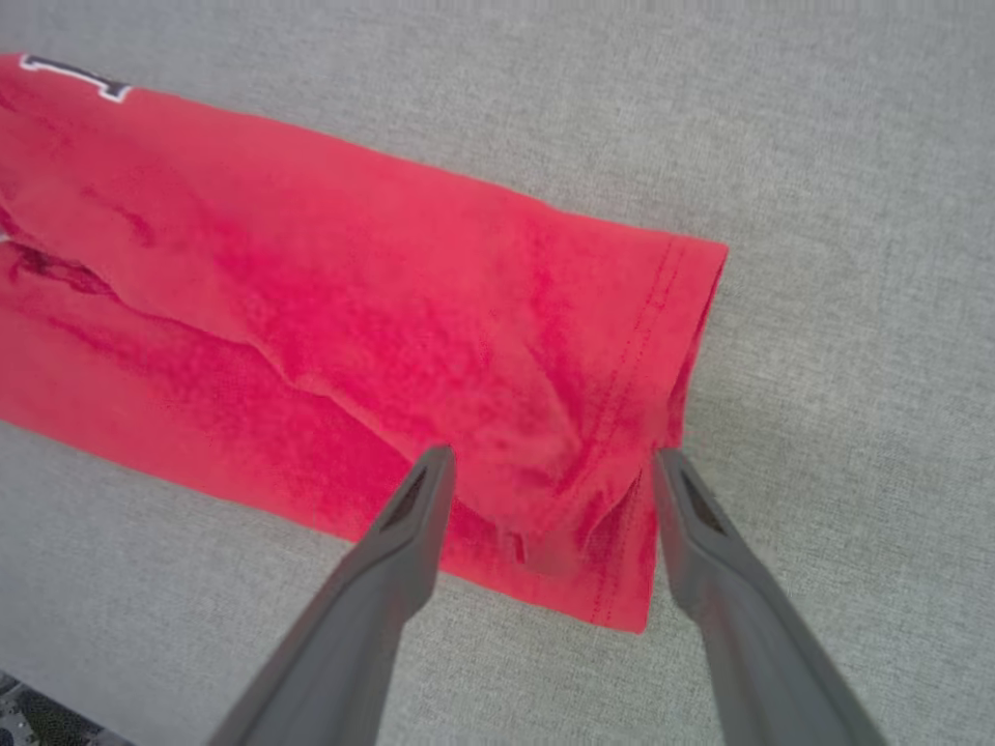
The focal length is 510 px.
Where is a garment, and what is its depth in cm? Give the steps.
Position in the image: (243, 302)
Edges: (210, 493), (316, 134)
Size in pixels = sqrt((316 - 210)**2 + (493 - 134)**2) = 374 px
Physical size ~ 13.5 cm
Depth = focal length * physical size / size in pixels = 510 * 13.5 / 374 = 18.4 cm
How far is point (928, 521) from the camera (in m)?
0.169
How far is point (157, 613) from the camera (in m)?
0.193
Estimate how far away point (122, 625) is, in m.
0.195
